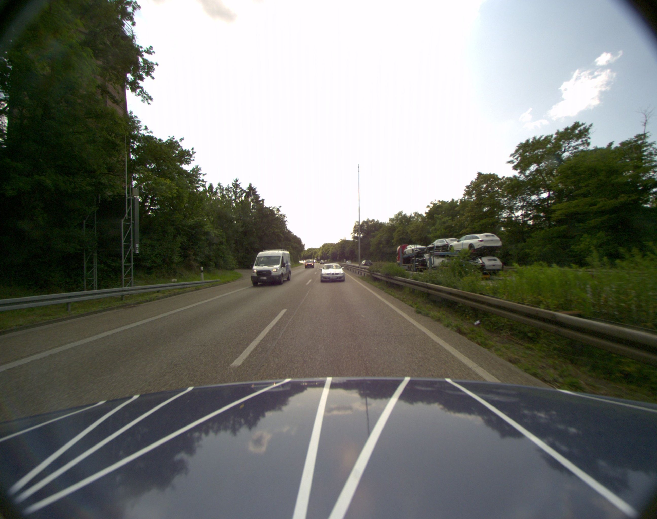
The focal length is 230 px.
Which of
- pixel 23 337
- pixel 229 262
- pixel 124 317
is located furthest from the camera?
pixel 229 262

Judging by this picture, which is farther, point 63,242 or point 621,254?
point 621,254

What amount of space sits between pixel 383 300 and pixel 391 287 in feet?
10.6

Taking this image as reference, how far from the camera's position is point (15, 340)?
5.71 m

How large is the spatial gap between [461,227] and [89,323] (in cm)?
3941

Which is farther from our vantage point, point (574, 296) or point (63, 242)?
point (63, 242)

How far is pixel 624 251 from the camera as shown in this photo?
15.8 metres

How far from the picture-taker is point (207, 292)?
13838 mm

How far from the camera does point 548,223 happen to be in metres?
23.2

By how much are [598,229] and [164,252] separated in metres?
32.3

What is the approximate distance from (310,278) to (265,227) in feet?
84.2

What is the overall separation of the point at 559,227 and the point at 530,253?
4.01 meters

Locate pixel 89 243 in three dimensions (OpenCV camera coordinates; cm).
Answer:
(-1117, -88, 1070)

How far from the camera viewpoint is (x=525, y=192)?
80.9 feet

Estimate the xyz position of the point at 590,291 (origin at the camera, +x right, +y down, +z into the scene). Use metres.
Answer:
(4.42, 0.49, 3.91)

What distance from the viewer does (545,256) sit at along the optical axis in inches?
854

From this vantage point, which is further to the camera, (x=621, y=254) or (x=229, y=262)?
(x=229, y=262)

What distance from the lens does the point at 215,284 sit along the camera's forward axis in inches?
667

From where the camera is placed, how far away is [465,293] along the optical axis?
5621mm

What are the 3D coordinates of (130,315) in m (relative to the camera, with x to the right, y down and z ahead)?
(-7.00, 1.86, 8.13)

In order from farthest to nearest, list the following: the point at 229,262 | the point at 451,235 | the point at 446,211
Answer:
the point at 446,211 → the point at 451,235 → the point at 229,262

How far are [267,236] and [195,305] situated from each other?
31.4 meters

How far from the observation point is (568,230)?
22.3 m
